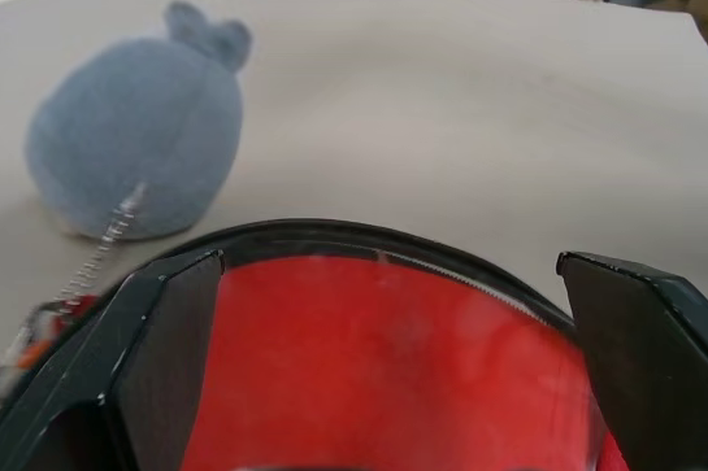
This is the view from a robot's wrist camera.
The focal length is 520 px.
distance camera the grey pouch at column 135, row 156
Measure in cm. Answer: 19.9 centimetres
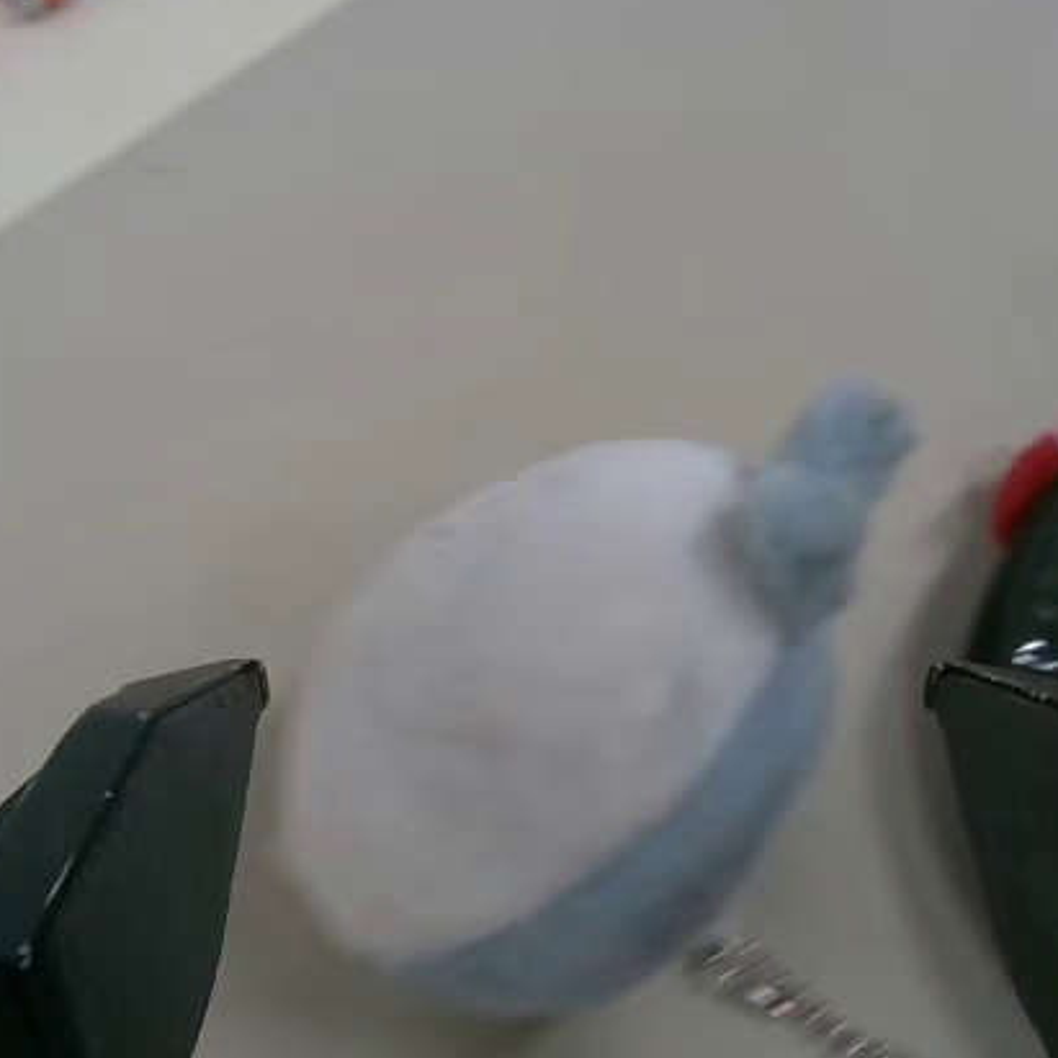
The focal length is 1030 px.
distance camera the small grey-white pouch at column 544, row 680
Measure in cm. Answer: 12.5 centimetres
